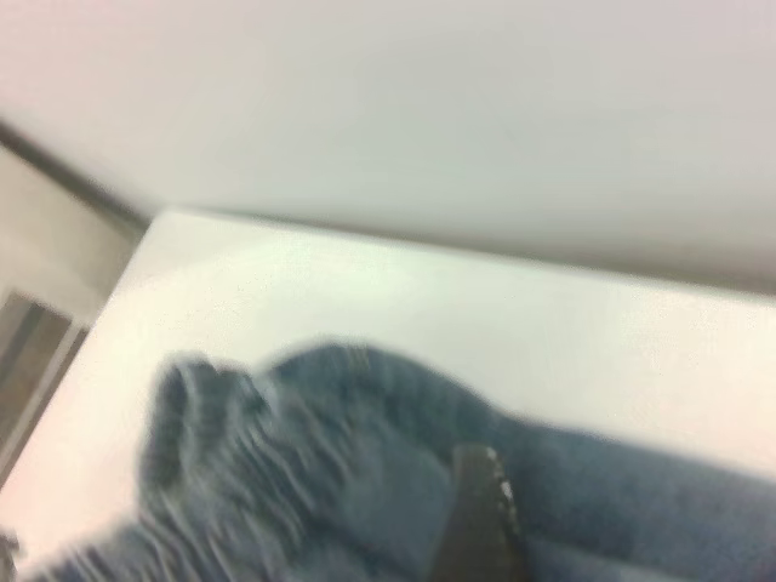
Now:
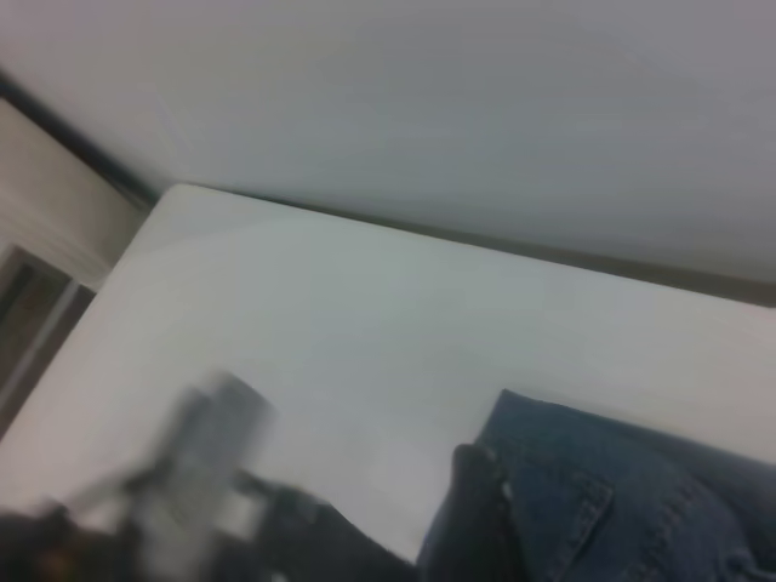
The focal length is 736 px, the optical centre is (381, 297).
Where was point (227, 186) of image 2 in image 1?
[219, 206]
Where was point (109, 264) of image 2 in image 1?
[103, 298]
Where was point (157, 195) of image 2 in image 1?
[147, 221]
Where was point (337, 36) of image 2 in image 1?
[310, 25]
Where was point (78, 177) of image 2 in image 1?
[65, 209]
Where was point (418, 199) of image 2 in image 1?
[420, 203]
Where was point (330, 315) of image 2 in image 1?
[333, 337]
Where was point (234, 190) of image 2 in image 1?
[227, 210]
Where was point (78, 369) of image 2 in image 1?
[76, 411]
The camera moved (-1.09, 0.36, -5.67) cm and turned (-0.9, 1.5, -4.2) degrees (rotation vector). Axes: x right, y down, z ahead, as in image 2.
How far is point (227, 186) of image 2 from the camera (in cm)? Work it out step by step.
Match in image 1: (219, 206)
Lens distortion: small
Without the rotation = (219, 206) rotated by (0.9, -1.5, 4.2) degrees = (206, 181)
Parallax in x = 206 − 227 = -21 px
Pixels from centre = 206 − 381 = -175 px
Depth = (focal length × move right − pixels from centre × move ahead) ÷ parallax = (736 × (-1.09) − (-175) × (-5.67)) ÷ (-21) = (-802.24 − 992.25) ÷ (-21) = -1794.49 ÷ (-21) = 85.5 cm
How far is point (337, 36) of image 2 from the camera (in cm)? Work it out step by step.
Match in image 1: (310, 25)
Lens distortion: small
Without the rotation = (310, 25) rotated by (0.9, -1.5, 4.2) degrees = (311, 6)
Parallax in y = 6 − 36 = -30 px
Pixels from centre = 6 − 297 = -291 px
Depth = (focal length × move down − pixels from centre × move ahead) ÷ parallax = (736 × 0.36 − (-291) × (-5.67)) ÷ (-30) = (264.96 − 1649.97) ÷ (-30) = -1385.01 ÷ (-30) = 46.2 cm
